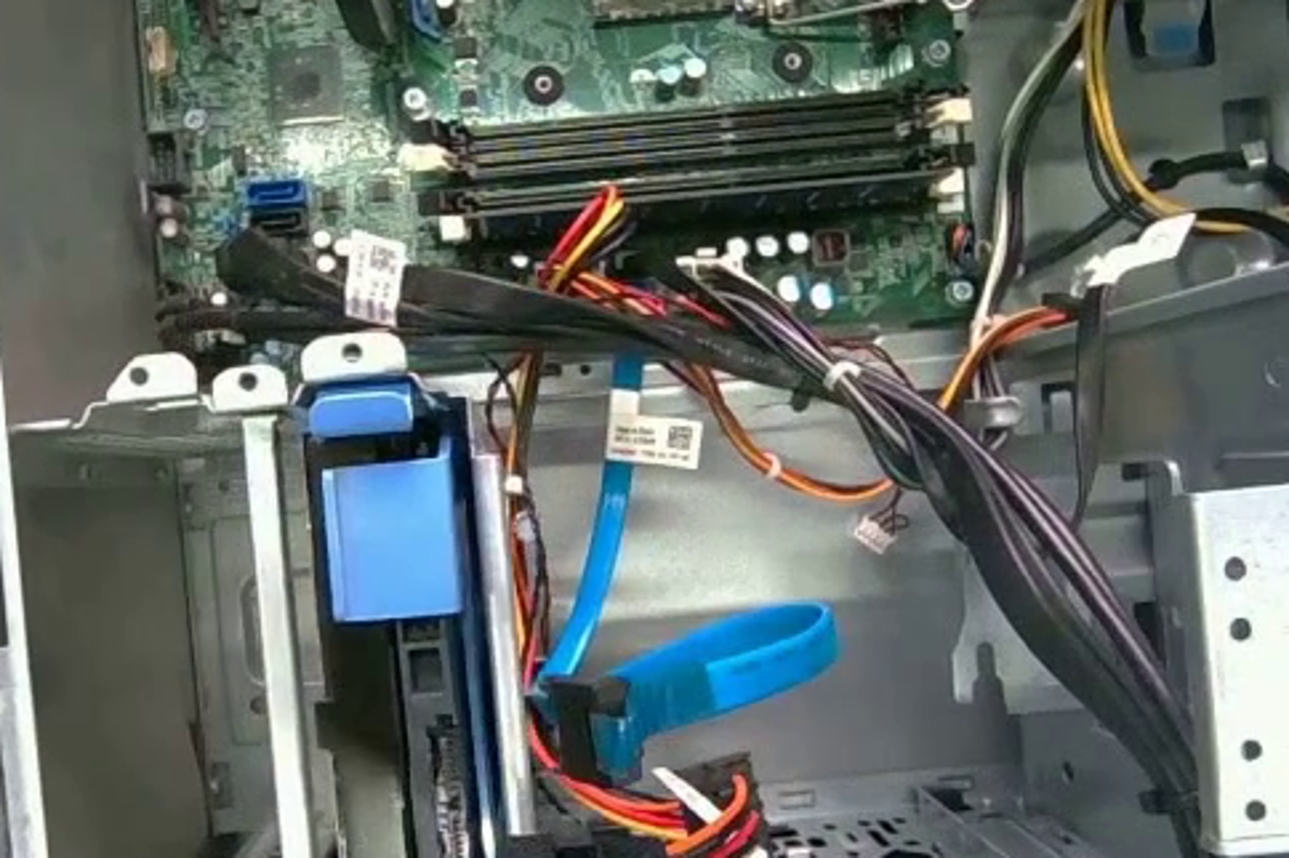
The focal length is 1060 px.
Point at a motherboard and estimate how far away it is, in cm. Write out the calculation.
Location: (424, 35)
Opposite edges: (145, 78), (960, 78)
Span in pixels = 960 - 145 = 815 px
Physical span ~ 24.4 cm
Distance = focal length * physical span / span in pixels = 1060 * 24.4 / 815 = 31.7 cm
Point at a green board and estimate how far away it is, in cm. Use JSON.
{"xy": [278, 97], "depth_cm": 31.6}
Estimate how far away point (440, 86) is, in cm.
31.7
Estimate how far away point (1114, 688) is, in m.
0.202
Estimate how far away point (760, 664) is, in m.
0.202
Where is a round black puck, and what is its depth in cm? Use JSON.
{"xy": [544, 83], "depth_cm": 31.5}
